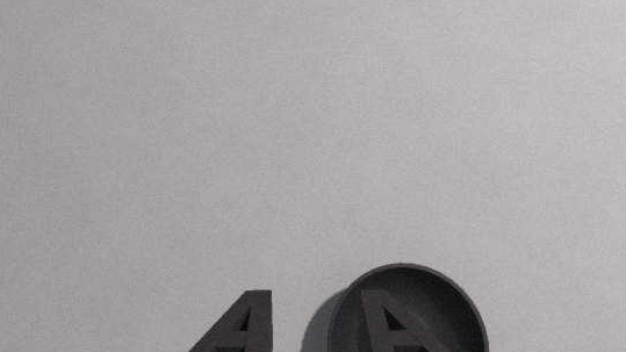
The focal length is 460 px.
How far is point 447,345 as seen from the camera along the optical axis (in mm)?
324

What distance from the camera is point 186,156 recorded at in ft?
1.230

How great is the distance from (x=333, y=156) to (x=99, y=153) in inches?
7.71

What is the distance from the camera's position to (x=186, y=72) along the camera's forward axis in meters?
0.396

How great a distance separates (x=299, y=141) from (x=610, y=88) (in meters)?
0.262

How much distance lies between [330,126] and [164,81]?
0.495ft

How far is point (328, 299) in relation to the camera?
0.341 m

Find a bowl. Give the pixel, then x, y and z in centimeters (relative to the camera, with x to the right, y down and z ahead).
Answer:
(424, 303), at (8.0, 9.2, 33.3)

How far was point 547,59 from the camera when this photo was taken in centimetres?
39.1

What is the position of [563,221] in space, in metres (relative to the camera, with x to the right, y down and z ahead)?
(0.192, 0.035, 0.353)

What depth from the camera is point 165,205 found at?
1.194 ft

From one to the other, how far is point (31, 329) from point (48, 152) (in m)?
0.141

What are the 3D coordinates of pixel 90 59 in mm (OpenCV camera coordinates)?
(-200, -104, 402)

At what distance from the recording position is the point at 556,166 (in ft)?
1.197

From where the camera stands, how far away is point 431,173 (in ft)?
1.200
